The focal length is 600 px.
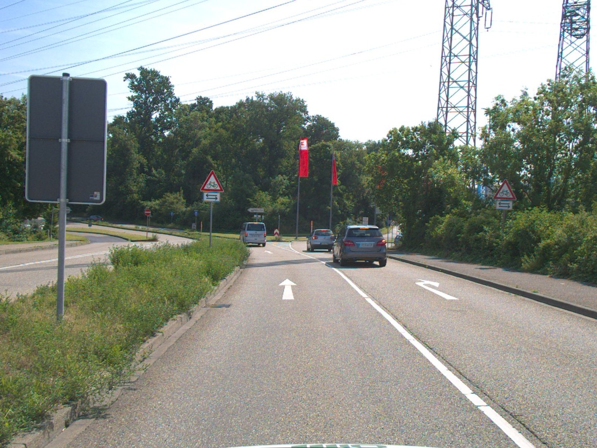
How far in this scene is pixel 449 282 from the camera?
17154 millimetres

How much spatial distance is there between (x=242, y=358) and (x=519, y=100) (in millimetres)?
27503

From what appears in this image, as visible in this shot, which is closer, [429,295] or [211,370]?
[211,370]

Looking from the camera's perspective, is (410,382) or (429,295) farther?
(429,295)

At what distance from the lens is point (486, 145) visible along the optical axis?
1309 inches

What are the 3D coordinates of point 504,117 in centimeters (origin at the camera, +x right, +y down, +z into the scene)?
(994, -488, 2891)

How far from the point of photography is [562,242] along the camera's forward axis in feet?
59.4

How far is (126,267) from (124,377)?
680 centimetres

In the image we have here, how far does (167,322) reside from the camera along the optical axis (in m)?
8.38

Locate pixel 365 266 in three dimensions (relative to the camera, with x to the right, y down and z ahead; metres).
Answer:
(2.79, 1.71, 25.14)

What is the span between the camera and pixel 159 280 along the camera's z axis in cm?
1181

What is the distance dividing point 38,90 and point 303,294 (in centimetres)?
893

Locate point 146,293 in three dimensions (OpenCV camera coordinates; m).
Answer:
(-2.51, 1.09, 10.01)

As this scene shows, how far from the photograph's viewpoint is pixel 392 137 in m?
41.6

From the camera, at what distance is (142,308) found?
9.39 m

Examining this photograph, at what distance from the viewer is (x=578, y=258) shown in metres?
17.0

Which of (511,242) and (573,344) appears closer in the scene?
(573,344)

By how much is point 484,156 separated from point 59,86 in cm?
2461

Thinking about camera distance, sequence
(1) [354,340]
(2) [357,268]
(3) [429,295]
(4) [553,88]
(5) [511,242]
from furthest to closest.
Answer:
(4) [553,88] → (2) [357,268] → (5) [511,242] → (3) [429,295] → (1) [354,340]

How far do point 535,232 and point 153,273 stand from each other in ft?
40.7

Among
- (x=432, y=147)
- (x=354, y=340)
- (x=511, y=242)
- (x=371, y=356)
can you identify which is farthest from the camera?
(x=432, y=147)

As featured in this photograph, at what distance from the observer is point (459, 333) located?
9.06m

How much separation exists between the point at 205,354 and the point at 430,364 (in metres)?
2.78
